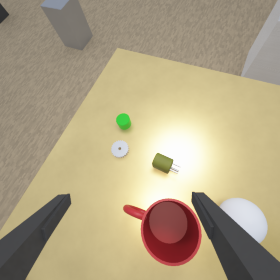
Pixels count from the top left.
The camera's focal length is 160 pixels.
Question: left or right of the gripper, the cylinder?
Answer: Left.

Question: Please check if the fingers are aligned to the plug within 40 mm. Write 1 for yes and 0 for no.
Answer: 0

Question: Say whether I should move up or down, in my camera's view, to point at the ball.
Answer: Down.

Question: How far forward is the mug, measured from the fingertips along where the gripper points?
Answer: 111 mm.

